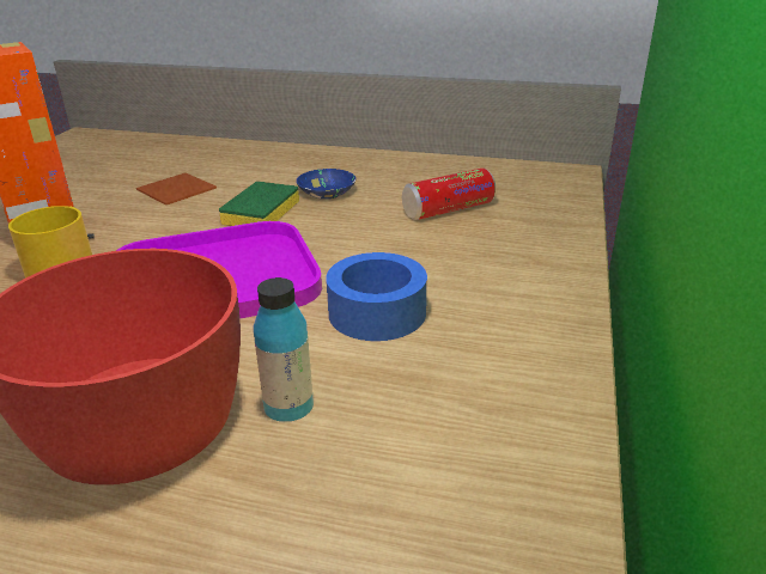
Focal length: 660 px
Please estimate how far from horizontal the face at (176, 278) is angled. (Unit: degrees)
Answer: 86 degrees
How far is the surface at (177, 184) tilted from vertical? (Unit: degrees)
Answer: 90 degrees
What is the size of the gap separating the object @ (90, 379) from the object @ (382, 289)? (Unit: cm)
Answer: 12.0 cm
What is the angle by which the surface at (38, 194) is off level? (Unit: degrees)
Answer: 90 degrees
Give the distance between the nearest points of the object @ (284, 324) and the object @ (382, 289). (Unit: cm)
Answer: 9.6 cm
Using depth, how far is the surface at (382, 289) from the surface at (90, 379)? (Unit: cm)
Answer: 32.3 cm
